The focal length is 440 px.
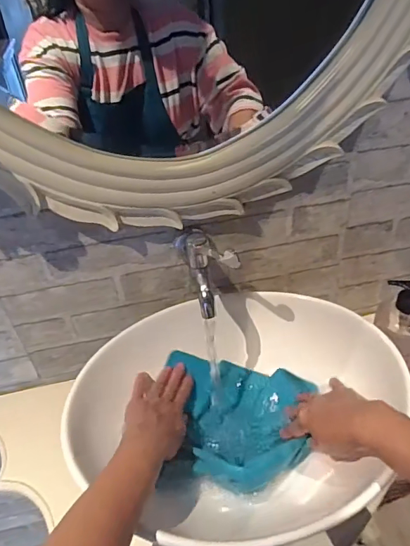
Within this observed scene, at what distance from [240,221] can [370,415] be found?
29.1cm

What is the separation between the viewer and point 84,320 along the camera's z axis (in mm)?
647

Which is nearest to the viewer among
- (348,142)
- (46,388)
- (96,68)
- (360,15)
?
(360,15)

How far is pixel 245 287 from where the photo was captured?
0.663 m

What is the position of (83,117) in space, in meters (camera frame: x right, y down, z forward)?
(-0.260, -0.332, 0.934)

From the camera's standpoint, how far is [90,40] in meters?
0.919

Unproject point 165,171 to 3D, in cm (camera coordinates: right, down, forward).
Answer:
(-4.6, -11.9, 51.2)

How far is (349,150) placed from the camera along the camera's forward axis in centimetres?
56.2

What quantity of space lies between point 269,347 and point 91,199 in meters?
0.325

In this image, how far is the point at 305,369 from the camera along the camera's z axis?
24.03 inches

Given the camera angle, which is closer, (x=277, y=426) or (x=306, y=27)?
(x=277, y=426)

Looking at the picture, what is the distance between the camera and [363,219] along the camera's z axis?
0.634 meters

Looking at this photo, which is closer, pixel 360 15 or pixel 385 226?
pixel 360 15

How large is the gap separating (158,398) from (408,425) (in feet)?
0.936

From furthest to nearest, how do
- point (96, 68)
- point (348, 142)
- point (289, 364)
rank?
point (96, 68) > point (289, 364) > point (348, 142)

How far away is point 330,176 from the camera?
57.8 cm

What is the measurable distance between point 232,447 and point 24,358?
337mm

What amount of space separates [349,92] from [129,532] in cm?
49.0

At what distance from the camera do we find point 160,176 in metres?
0.514

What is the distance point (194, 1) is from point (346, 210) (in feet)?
7.640

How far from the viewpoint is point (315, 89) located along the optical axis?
1.582 ft

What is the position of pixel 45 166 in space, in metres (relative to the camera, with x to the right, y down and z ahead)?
(-0.173, -0.115, 0.476)

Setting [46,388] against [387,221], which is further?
[46,388]
